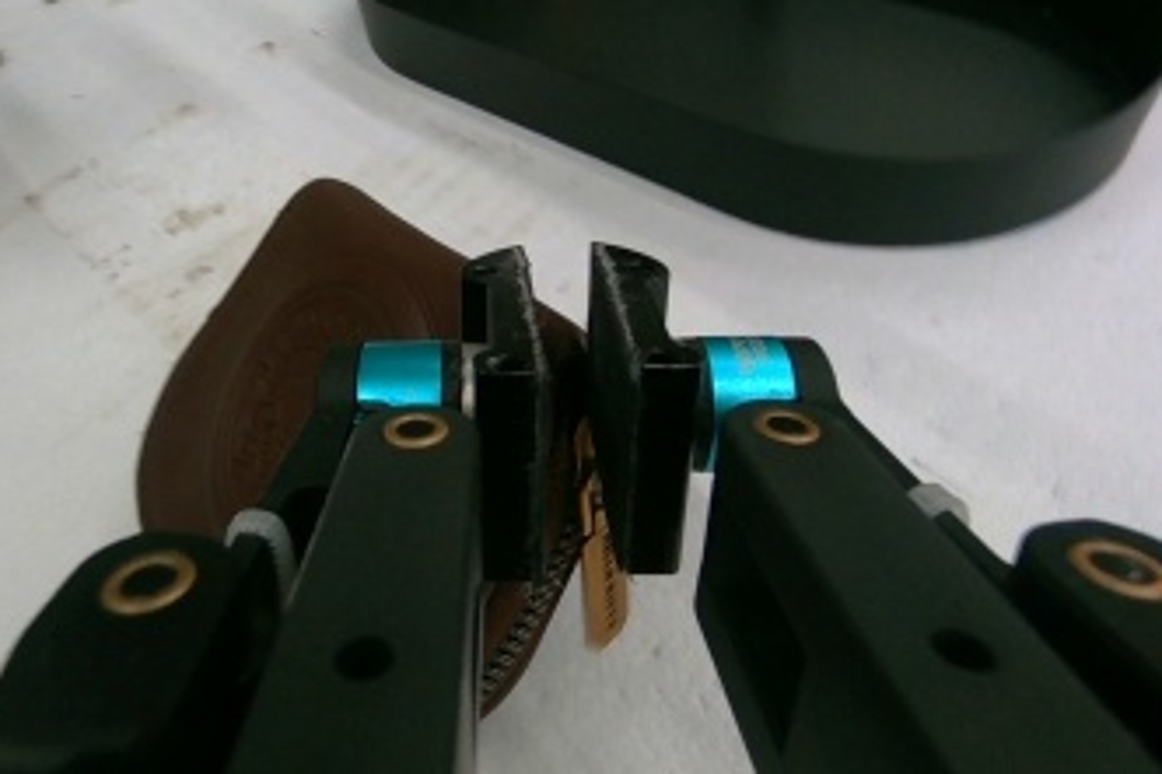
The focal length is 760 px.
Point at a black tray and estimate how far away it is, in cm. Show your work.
Location: (876, 85)
Opposite edges: (439, 87), (1156, 87)
Size in pixels = 1156 − 439 = 717 px
True size ≈ 22.0 cm
Depth = focal length × true size / size in pixels = 760 × 22.0 / 717 = 23.3 cm
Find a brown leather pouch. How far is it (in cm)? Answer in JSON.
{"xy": [344, 281], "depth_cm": 14.3}
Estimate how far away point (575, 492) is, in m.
0.105
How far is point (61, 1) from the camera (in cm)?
40.9
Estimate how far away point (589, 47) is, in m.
0.294
